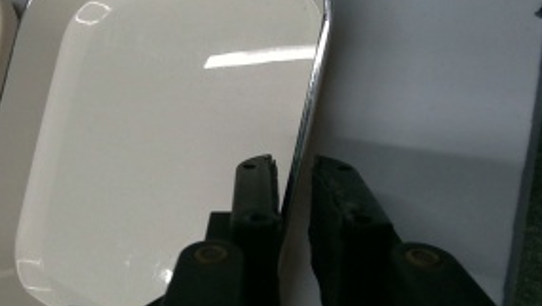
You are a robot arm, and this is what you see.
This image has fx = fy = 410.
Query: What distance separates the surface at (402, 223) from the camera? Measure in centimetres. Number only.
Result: 11
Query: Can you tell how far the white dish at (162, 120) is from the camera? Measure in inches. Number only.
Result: 6
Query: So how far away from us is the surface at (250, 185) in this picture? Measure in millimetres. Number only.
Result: 86
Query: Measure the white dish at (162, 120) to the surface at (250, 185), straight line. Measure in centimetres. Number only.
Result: 8
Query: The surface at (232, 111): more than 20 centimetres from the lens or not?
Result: Nope
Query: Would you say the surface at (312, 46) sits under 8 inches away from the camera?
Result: Yep
